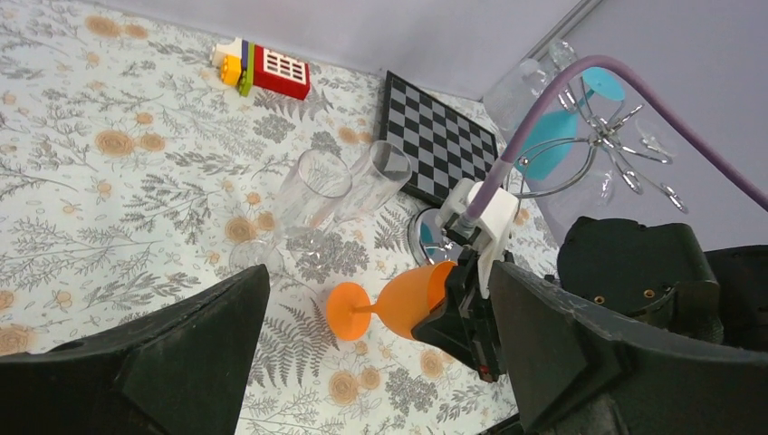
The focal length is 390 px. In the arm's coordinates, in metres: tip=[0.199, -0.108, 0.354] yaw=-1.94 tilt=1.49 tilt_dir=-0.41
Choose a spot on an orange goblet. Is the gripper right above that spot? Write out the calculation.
Orange goblet: at (411, 294)
Going straight down, the gripper lands at: (205, 406)
Offset right in the picture ≈ 0.139 m
Offset up in the picture ≈ 0.091 m
Picture right, in the arm's axes = (cos(yaw), sin(yaw)) = (cos(-1.94), sin(-1.94)) = (-0.361, -0.933)
Picture up, in the arm's axes = (-sin(yaw), cos(yaw)) = (0.933, -0.361)
Move = offset right × picture right + offset up × picture up = 0.139 × (-0.361, -0.933) + 0.091 × (0.933, -0.361) = (0.035, -0.163) m
Goal = tip + move = (0.199, -0.108) + (0.035, -0.163) = (0.234, -0.271) m
Distance to move = √(0.035² + (-0.163)²) = 0.167 m
Lined up (within 0.02 m)? 0.167 ≥ 0.02, so no
